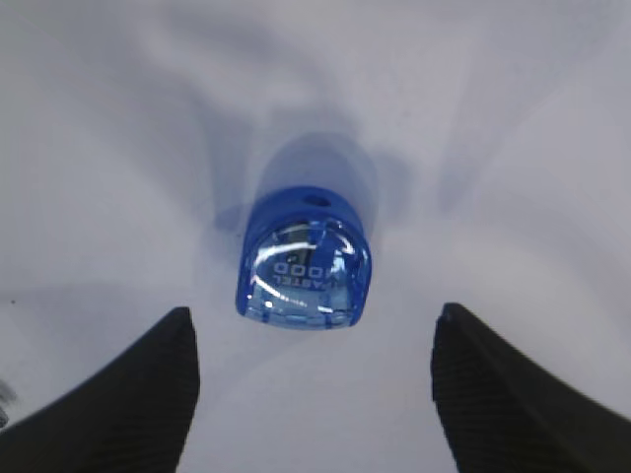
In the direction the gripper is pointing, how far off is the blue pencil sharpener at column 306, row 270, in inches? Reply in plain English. The forward offset of the blue pencil sharpener at column 306, row 270 from the gripper's fingertips along the tool axis is 0.5 inches.
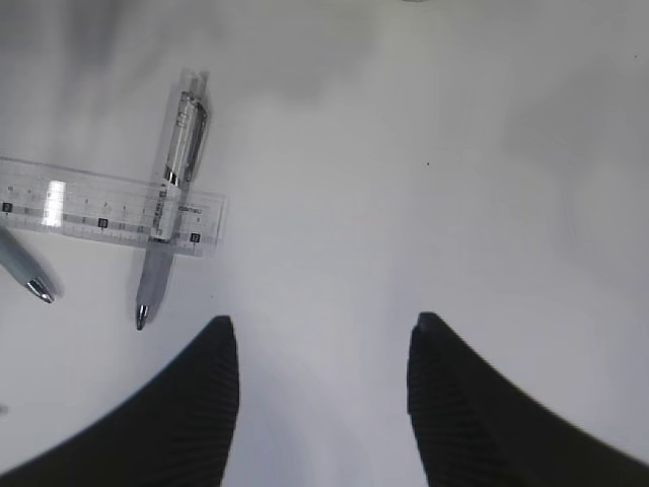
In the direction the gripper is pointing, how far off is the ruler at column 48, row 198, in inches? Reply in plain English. The forward offset of the ruler at column 48, row 198 from the gripper's fingertips along the tool axis is 6.4 inches.
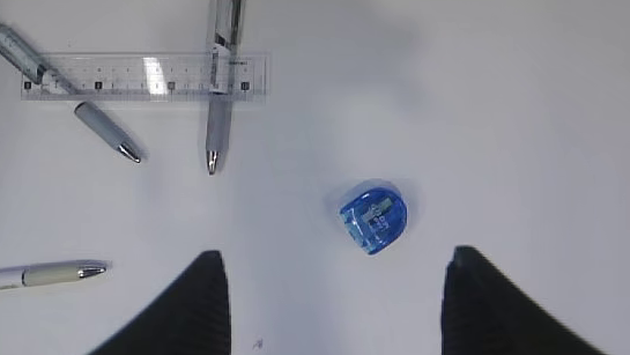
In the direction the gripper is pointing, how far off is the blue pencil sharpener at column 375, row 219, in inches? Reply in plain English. The forward offset of the blue pencil sharpener at column 375, row 219 from the gripper's fingertips along the tool axis is 8.2 inches.
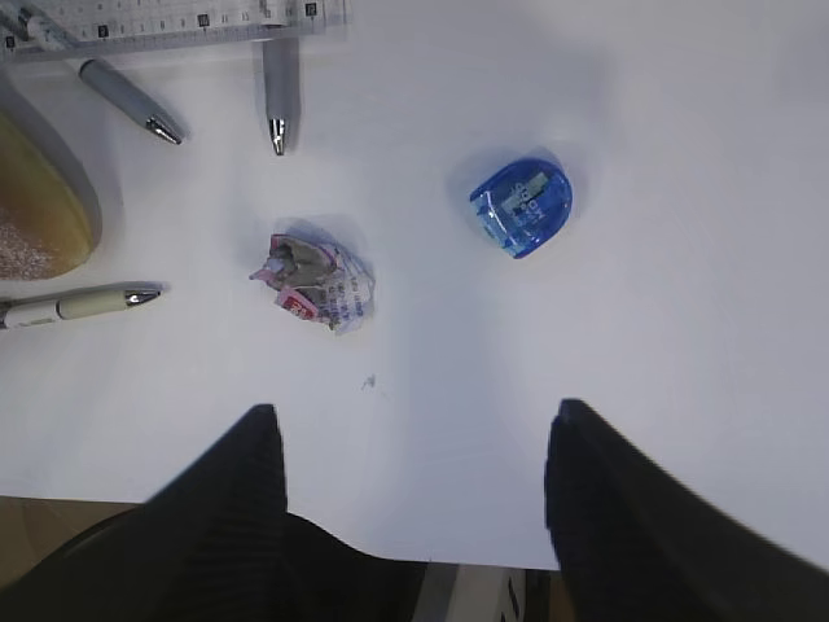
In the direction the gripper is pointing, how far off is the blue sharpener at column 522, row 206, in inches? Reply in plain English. The forward offset of the blue sharpener at column 522, row 206 from the gripper's fingertips along the tool axis is 6.2 inches.
